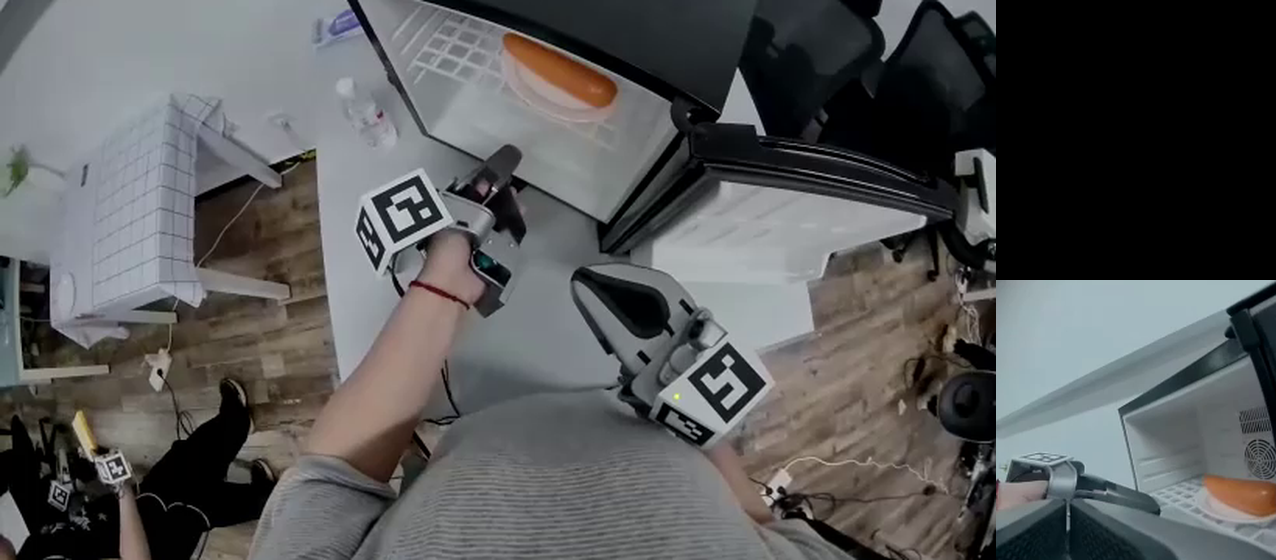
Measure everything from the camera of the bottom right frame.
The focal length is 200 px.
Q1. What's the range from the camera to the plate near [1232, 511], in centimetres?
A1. about 29.5 cm

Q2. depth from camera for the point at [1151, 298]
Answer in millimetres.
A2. about 758 mm

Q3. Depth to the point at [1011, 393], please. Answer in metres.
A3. about 1.344 m

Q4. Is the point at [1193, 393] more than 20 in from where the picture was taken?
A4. no

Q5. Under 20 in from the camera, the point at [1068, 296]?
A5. no

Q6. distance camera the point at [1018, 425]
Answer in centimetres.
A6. about 154.6 cm

